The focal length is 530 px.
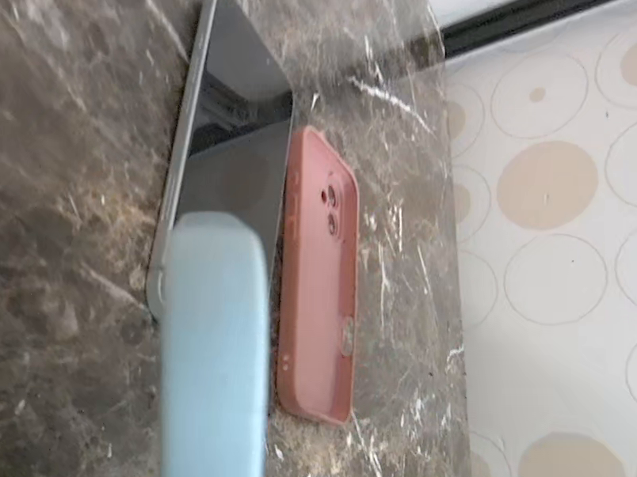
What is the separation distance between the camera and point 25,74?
0.491ft

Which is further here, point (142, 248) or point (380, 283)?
point (380, 283)

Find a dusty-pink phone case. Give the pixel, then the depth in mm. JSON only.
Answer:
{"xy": [318, 316], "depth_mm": 306}

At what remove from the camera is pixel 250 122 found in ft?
0.837

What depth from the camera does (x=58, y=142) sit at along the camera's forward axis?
0.514 ft

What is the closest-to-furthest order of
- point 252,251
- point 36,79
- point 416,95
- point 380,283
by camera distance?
point 252,251 < point 36,79 < point 380,283 < point 416,95

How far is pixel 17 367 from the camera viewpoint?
128 millimetres

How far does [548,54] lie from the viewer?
0.807 metres

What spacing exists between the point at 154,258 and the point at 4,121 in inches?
2.62

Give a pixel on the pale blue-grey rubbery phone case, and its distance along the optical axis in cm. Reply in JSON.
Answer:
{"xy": [211, 432], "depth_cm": 5.1}

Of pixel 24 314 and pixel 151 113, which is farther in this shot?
pixel 151 113

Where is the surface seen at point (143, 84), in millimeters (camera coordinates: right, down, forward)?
(-66, -54, 200)

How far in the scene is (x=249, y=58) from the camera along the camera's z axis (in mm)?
261

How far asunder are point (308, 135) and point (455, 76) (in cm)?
58.0

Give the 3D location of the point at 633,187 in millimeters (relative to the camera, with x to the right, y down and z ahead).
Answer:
(346, -45, 730)

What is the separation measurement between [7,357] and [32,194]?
0.046 metres

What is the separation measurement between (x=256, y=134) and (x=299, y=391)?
12.1cm

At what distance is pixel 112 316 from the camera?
165 mm

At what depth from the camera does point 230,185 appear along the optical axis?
23.2 centimetres
